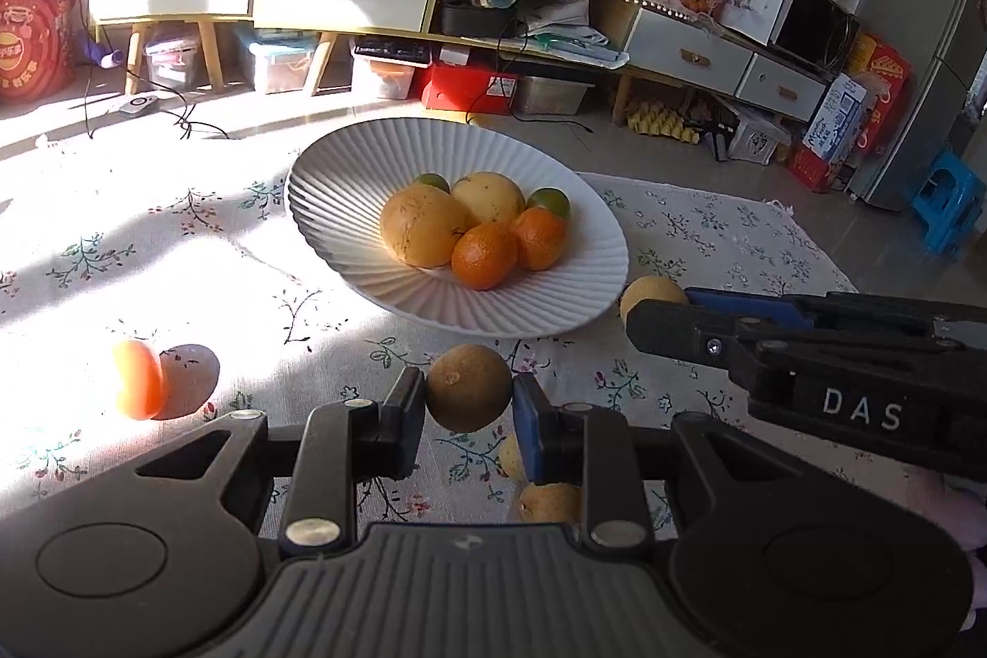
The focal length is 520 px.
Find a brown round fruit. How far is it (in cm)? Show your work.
Position in the image: (470, 389)
Edges: (469, 344), (469, 432)
Size in pixels = 432 − 344 = 88 px
Physical size ≈ 2.4 cm
Depth = focal length × physical size / size in pixels = 520 × 2.4 / 88 = 14.2 cm
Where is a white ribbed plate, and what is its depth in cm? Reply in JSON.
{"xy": [344, 184], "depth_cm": 30.9}
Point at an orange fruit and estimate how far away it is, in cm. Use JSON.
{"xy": [139, 379], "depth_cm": 17.6}
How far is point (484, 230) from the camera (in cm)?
27.6
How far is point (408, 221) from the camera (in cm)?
27.5
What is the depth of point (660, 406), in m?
0.258
